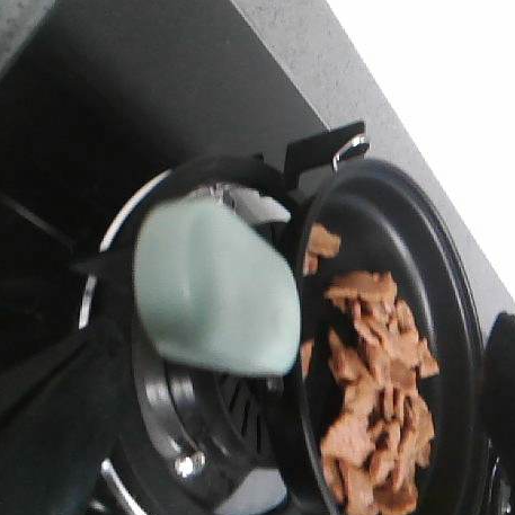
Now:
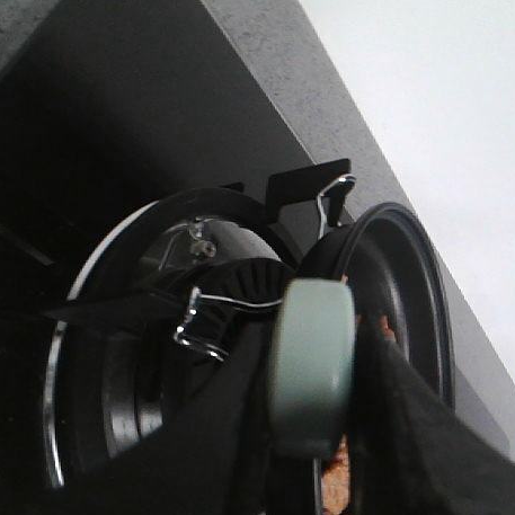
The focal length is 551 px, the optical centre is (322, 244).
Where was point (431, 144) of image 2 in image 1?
[452, 114]
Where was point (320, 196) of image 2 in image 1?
[336, 159]
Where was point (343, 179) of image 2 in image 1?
[357, 141]
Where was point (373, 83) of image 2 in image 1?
[390, 55]
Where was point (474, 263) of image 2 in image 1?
[504, 235]
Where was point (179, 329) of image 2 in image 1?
moved
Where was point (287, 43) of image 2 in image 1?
[301, 17]
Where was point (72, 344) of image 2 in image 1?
[101, 299]
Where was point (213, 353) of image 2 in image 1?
hidden
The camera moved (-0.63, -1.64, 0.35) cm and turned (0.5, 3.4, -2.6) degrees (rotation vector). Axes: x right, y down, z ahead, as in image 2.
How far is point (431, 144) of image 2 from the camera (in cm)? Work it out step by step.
Same point in image 1: (452, 114)
Lens distortion: small
Corrected for the turn = (452, 114) rotated by (-0.5, -3.4, 2.6) degrees = (423, 126)
Shift in y = 126 - 144 = -18 px
Pixels from centre = 126 - 244 = -118 px
Depth = (focal length · move down - pixels from centre · move ahead) / shift = (551 · (-1.64) - (-118) · 0.35) / (-18) = (-903.64 - (-41.3)) / (-18) = -862.34 / (-18) = 47.9 cm
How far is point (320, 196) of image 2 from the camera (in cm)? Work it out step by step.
Same point in image 1: (336, 159)
Lens distortion: small
Corrected for the turn = (336, 159) rotated by (-0.5, -3.4, 2.6) degrees = (307, 164)
Shift in y = 164 - 196 = -32 px
Pixels from centre = 164 - 244 = -80 px
Depth = (focal length · move down - pixels from centre · move ahead) / shift = (551 · (-1.64) - (-80) · 0.35) / (-32) = (-903.64 - (-28)) / (-32) = -875.64 / (-32) = 27.4 cm
